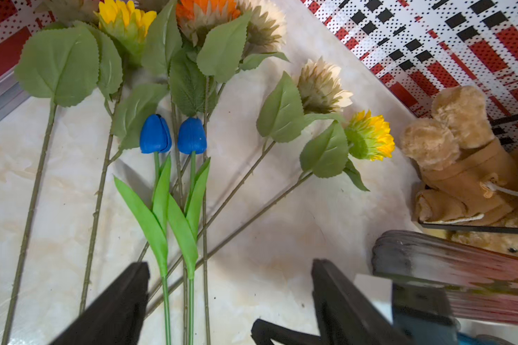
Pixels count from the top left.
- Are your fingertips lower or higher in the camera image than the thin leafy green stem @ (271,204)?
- Lower.
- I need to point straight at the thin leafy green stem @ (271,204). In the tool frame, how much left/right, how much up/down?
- 5.8cm right and 13.4cm down.
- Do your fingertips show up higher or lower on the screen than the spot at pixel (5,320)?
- Higher.
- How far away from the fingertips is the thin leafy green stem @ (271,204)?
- Approximately 24.0cm.
